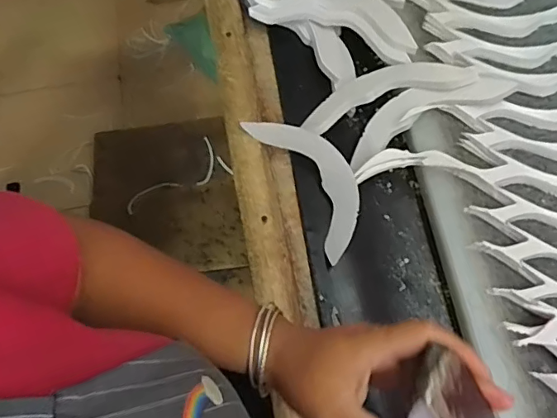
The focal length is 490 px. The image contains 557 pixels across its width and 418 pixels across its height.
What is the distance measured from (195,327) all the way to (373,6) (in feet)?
1.404

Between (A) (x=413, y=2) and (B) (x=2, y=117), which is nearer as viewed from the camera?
(A) (x=413, y=2)

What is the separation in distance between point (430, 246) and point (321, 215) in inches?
4.83

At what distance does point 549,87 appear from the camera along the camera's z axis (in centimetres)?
52.8

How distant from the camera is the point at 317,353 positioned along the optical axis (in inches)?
12.89

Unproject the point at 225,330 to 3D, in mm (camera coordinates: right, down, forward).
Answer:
(-41, 92, 374)

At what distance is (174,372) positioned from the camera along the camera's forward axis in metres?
0.267

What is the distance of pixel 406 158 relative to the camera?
51.3 centimetres

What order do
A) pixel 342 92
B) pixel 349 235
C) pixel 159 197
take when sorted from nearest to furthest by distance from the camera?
1. pixel 349 235
2. pixel 342 92
3. pixel 159 197

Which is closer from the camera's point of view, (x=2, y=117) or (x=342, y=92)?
(x=342, y=92)

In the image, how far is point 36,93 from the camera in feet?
5.796

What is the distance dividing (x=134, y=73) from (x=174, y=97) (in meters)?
0.215

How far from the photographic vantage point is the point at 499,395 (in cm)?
30.3

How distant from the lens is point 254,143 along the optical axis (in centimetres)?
52.0

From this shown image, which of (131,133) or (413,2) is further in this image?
(131,133)

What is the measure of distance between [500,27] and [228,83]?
322mm

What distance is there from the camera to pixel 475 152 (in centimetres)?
51.7

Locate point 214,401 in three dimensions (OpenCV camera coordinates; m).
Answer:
(-0.036, 0.107, 0.273)

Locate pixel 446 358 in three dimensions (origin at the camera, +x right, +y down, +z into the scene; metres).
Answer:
(0.101, 0.090, 0.294)

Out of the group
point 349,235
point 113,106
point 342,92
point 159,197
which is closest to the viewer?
point 349,235

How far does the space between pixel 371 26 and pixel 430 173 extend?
0.190 metres

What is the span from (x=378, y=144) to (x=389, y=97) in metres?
0.058

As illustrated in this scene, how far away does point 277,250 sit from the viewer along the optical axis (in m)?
0.477
